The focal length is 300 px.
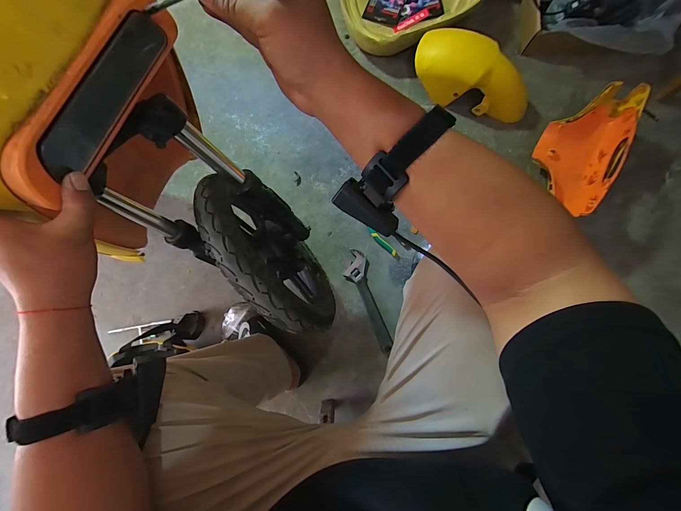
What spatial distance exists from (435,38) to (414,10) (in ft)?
0.536

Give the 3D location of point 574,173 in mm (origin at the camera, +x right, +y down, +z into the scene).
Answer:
(606, -213, 770)

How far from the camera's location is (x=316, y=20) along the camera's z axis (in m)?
0.229

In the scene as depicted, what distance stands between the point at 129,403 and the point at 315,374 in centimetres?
54.8

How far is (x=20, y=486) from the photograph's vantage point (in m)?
0.248

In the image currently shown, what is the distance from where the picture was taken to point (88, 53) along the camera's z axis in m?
0.249

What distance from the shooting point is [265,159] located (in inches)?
34.92

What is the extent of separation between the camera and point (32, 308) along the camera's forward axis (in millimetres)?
253

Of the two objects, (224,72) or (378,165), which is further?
(224,72)

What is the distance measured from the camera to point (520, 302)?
8.88 inches

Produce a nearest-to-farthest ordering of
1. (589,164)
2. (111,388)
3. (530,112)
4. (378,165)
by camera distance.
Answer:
(378,165) < (111,388) < (589,164) < (530,112)

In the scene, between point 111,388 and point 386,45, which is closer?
point 111,388

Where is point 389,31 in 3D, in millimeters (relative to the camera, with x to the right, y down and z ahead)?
(135, -611, 813)

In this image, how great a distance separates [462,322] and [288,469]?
30.2cm

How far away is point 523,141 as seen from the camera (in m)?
0.848

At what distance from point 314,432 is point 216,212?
365 millimetres

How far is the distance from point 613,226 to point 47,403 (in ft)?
4.174

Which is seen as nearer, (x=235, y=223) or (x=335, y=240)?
(x=235, y=223)

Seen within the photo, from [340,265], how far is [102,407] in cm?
61.8

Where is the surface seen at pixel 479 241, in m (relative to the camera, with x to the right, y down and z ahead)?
(0.107, -0.011, 0.229)

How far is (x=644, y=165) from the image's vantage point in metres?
0.839

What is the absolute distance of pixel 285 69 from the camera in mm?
241

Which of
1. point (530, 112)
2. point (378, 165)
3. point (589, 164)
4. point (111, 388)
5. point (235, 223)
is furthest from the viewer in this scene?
point (530, 112)
